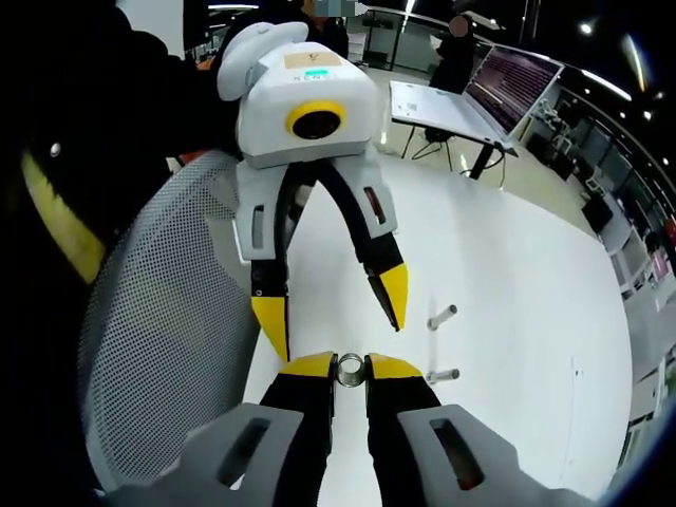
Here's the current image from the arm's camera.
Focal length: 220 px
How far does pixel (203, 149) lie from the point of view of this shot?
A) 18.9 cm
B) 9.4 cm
A
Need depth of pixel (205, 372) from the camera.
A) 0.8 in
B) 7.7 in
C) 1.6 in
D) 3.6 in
B
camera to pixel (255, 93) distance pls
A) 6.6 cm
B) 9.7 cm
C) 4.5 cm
A
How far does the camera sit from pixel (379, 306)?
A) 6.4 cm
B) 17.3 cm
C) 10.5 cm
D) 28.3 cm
D
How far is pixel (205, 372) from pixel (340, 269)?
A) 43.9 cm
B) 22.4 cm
B
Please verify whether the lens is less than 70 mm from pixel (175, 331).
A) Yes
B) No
B
